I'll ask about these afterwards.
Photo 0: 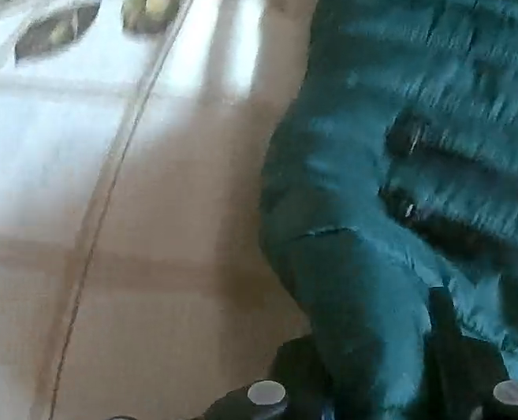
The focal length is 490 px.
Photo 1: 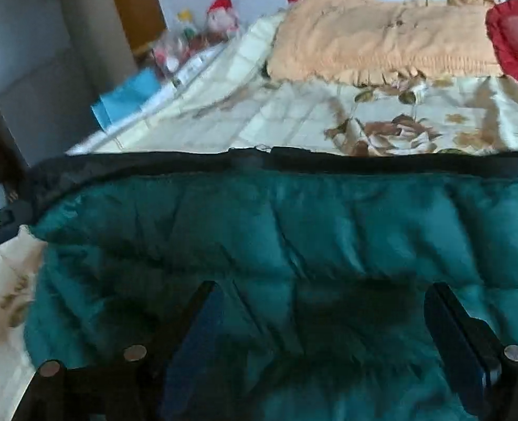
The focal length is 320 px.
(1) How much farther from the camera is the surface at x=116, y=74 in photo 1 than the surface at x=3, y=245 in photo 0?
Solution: 151.6 cm
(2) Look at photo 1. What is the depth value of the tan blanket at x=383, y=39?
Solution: 71.9 cm
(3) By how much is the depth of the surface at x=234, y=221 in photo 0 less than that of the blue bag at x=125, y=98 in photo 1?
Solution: 81.2 cm
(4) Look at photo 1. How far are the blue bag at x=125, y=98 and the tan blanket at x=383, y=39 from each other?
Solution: 84.7 cm
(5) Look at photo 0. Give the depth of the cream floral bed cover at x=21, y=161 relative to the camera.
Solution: 22.4 cm
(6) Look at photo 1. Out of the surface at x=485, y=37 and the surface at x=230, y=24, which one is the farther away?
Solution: the surface at x=230, y=24
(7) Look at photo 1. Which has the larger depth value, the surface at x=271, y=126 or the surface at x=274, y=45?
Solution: the surface at x=274, y=45
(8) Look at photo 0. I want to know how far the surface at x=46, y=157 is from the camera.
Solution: 22.5 cm
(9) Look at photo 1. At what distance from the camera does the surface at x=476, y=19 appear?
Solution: 63.0 cm
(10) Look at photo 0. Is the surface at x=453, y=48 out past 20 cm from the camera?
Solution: yes
